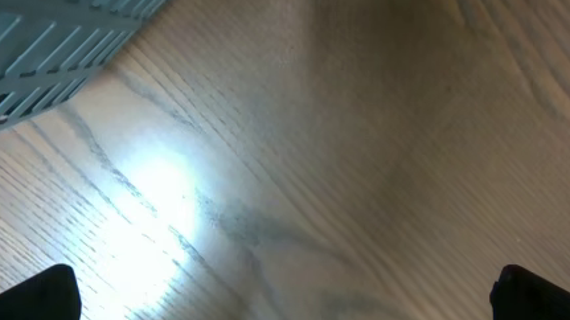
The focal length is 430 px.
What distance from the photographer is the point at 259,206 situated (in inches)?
12.72

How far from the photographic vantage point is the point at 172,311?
33.7 cm

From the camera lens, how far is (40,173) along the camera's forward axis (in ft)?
1.022

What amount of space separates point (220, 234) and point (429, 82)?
19.1 centimetres

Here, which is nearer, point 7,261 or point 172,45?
point 172,45

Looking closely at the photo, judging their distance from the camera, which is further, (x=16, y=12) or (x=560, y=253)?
(x=560, y=253)

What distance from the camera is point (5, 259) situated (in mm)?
323

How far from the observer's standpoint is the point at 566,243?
33.9cm

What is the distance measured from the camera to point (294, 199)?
323mm

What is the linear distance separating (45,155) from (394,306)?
288 mm

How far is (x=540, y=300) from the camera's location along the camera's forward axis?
0.080 m

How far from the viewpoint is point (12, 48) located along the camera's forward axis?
0.137m

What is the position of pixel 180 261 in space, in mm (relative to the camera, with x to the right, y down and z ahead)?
(-79, 76, 329)

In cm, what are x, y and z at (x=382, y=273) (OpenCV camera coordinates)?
(7.6, 8.7, 33.7)

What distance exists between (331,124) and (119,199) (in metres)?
0.165

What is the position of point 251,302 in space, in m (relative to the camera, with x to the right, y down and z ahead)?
(-0.026, 0.110, 0.338)

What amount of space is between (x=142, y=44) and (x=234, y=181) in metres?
0.118

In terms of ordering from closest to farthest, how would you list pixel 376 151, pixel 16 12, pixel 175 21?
pixel 16 12, pixel 175 21, pixel 376 151

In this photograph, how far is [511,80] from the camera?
31.2cm

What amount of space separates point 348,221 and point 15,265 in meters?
0.254

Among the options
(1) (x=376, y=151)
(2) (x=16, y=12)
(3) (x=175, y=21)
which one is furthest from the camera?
(1) (x=376, y=151)

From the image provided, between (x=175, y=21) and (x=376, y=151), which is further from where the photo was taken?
(x=376, y=151)

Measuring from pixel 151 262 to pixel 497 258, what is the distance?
0.879 ft
